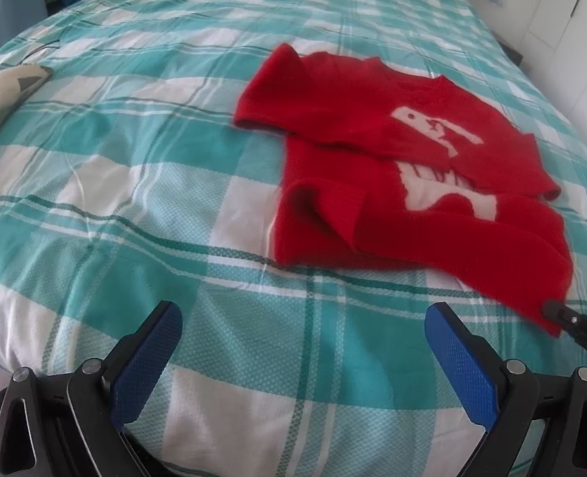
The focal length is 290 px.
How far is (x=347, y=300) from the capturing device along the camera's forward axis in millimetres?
201

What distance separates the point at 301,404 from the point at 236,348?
2.10 inches

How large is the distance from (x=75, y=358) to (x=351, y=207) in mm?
207

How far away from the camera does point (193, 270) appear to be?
20.2cm

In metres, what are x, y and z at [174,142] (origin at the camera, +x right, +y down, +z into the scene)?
(-0.121, -0.095, 0.267)

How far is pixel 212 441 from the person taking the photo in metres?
0.139

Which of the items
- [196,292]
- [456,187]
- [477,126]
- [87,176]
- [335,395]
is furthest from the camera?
[477,126]

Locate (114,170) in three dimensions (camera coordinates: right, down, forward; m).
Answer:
(-0.176, -0.063, 0.242)

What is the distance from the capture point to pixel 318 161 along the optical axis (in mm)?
273

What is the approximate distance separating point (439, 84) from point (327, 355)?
46.3cm

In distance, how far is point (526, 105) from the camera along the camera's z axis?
0.467 metres

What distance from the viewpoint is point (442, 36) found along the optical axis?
0.671m

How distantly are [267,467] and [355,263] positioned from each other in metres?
0.156

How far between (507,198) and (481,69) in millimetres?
526

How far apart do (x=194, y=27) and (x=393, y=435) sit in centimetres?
65.3

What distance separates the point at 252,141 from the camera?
28.3cm

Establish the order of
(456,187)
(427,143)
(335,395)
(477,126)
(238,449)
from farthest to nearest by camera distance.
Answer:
(477,126)
(427,143)
(456,187)
(335,395)
(238,449)

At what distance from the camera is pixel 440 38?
0.631 metres

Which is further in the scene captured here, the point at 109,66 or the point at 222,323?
the point at 109,66

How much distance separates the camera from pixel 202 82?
33.2 cm

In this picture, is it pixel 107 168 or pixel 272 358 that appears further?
pixel 107 168

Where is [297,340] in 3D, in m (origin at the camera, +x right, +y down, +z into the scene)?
(0.002, 0.066, 0.181)

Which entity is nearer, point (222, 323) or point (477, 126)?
point (222, 323)
